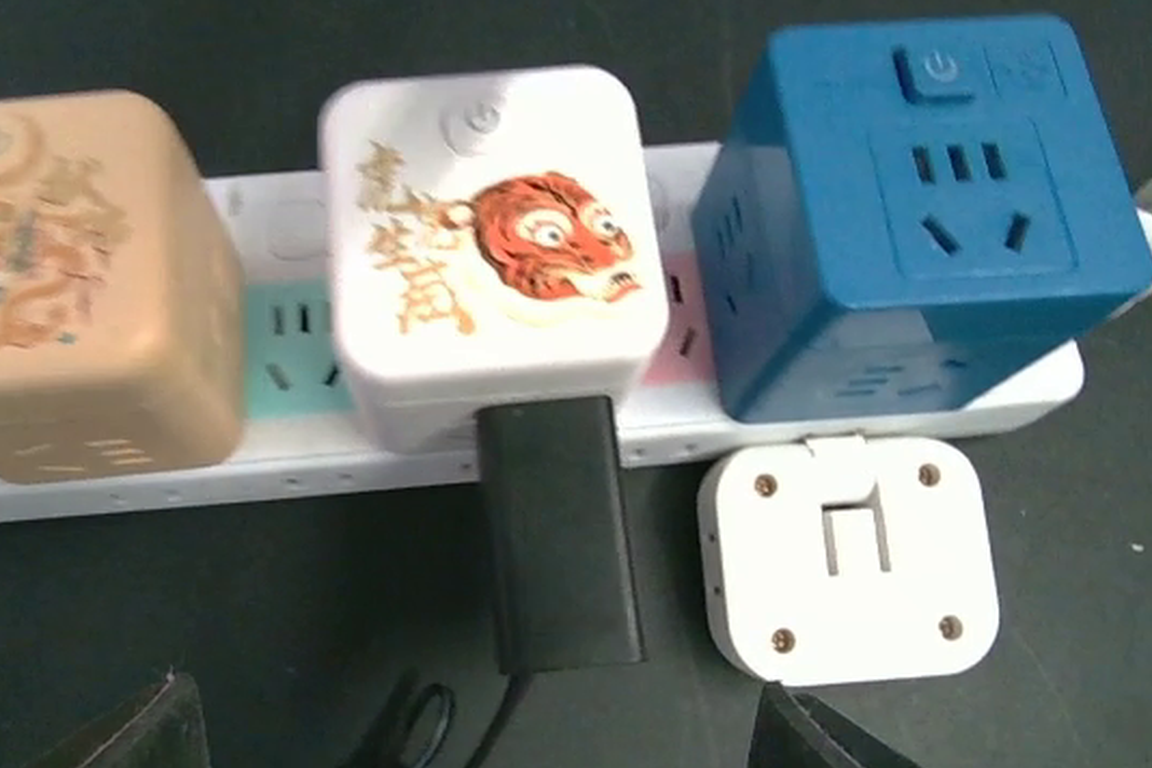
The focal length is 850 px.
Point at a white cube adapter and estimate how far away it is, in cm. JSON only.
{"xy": [482, 225], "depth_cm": 14.3}
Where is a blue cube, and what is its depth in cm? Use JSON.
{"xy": [926, 201], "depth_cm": 14.6}
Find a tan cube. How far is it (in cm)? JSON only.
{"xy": [37, 279], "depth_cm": 13.8}
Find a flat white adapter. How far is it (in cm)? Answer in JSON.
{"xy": [844, 561], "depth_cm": 19.8}
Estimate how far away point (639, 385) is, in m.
0.199
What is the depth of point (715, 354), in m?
0.198
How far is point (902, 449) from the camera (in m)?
0.203
